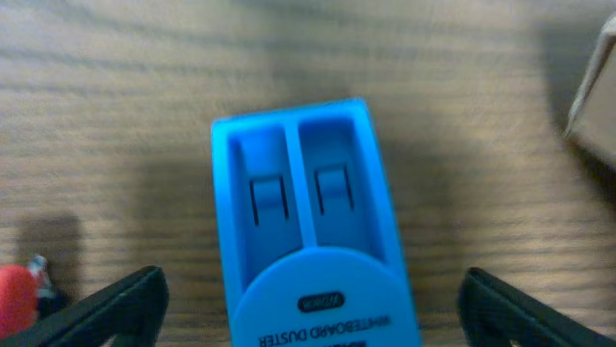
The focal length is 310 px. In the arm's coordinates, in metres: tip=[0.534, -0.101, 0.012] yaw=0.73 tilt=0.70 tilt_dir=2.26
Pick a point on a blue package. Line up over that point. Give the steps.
Blue package: at (318, 289)
Where the gripper would land: (307, 284)
Offset right in the picture: about 0.004 m
Offset up in the picture: about -0.001 m
Picture right, in the arm's axes = (cos(yaw), sin(yaw)) = (cos(0.73), sin(0.73)) = (0.745, 0.667)
Picture up, in the arm's axes = (-sin(yaw), cos(yaw)) = (-0.667, 0.745)
Move = offset right * picture right + offset up * picture up = 0.004 * (0.745, 0.667) + (-0.001) * (-0.667, 0.745) = (0.004, 0.002) m
New position = tip + move = (0.534, -0.101) + (0.004, 0.002) = (0.538, -0.099) m
Distance to move = sqrt(0.004^2 + 0.002^2) = 0.004 m
Lined up already (within 0.02 m)? 0.004 < 0.02, so yes
